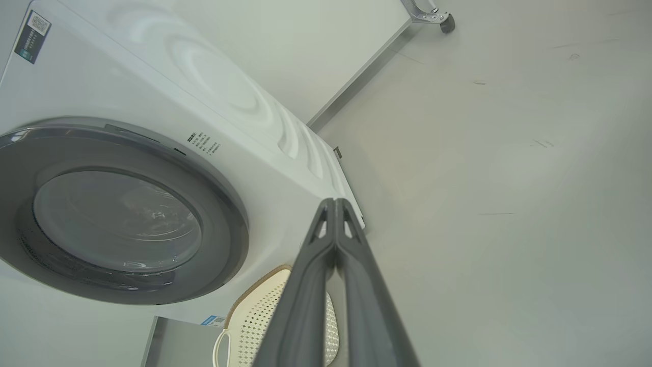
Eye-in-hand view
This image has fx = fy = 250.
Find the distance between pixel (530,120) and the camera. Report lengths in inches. Roughly 19.6 inches.
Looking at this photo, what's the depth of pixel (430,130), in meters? Roughly 0.690 meters.
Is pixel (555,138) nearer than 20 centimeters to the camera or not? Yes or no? No.
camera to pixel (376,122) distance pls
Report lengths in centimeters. Roughly 90.9 centimeters.
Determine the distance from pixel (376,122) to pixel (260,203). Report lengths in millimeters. Roughly 591 millimeters.
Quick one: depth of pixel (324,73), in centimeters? Roughly 101.4 centimeters.
